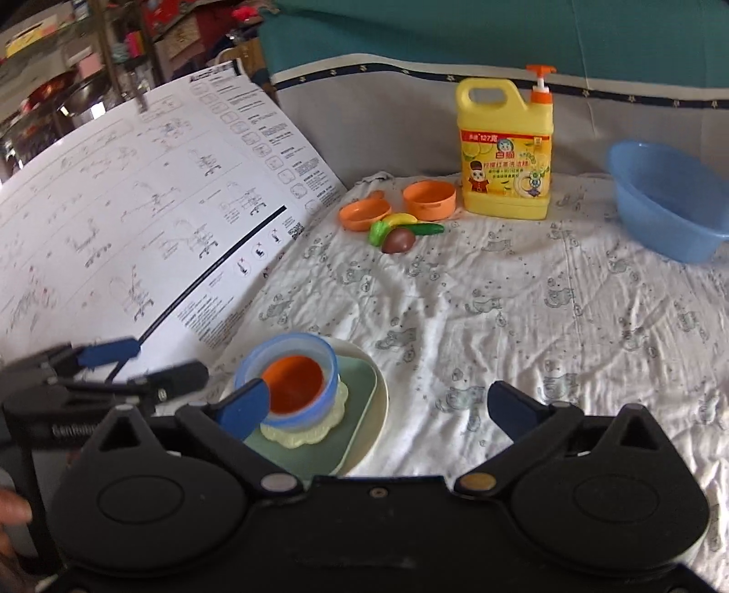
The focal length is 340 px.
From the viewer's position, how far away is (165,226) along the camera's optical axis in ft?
1.57

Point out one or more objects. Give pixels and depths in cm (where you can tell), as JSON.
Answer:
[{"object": "blue-rimmed clear bowl", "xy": [291, 342]}, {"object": "pale yellow scalloped dish", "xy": [335, 419], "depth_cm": 30.2}, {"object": "orange bowl", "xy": [294, 381], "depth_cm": 31.7}, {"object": "green square plate", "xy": [359, 392], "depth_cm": 32.1}]

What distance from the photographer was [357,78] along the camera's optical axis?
61.5cm

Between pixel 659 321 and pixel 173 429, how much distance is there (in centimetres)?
46.7

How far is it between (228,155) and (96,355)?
20.79 inches

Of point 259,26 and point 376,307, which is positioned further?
point 259,26

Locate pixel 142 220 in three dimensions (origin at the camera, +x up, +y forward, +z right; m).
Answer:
(0.136, 0.454, -0.391)

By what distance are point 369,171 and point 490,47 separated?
402 millimetres

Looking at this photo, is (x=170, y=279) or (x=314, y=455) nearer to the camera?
(x=314, y=455)

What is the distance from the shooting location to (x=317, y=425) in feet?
0.98

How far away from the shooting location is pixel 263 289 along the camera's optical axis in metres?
0.51

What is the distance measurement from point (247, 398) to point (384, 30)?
2.440 ft

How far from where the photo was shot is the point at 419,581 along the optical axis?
0.04 m

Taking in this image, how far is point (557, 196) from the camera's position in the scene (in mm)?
522

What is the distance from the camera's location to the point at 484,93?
0.51 m

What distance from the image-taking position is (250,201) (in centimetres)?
59.7

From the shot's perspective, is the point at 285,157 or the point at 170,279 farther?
the point at 285,157

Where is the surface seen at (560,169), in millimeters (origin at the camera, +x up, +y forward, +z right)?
(254, 551, 352)
